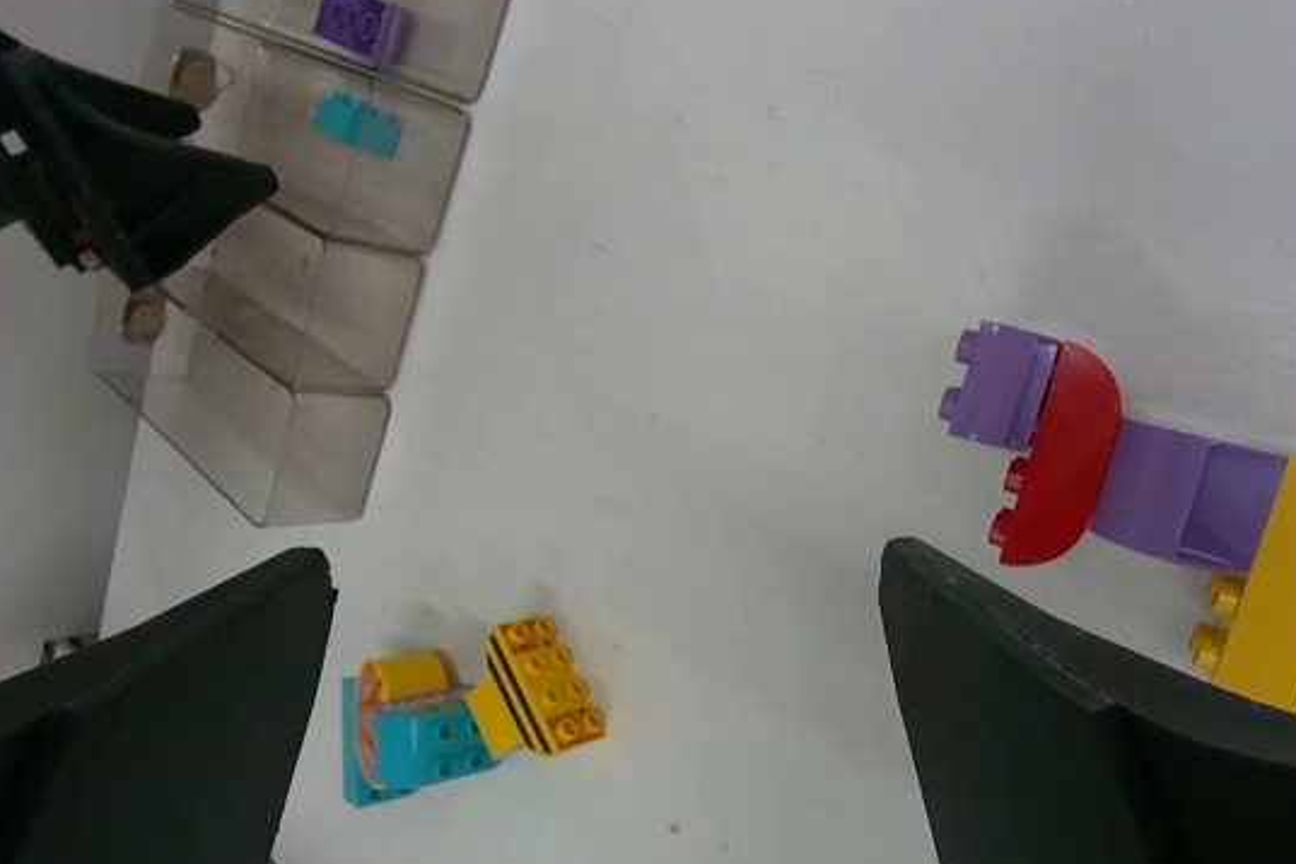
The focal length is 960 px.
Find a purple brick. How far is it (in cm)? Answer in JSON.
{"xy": [1188, 498], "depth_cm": 22.8}
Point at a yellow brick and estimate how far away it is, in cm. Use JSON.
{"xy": [1285, 606], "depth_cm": 23.2}
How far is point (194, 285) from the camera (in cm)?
63.8
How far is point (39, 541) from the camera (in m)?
0.768
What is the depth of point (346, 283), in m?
0.468
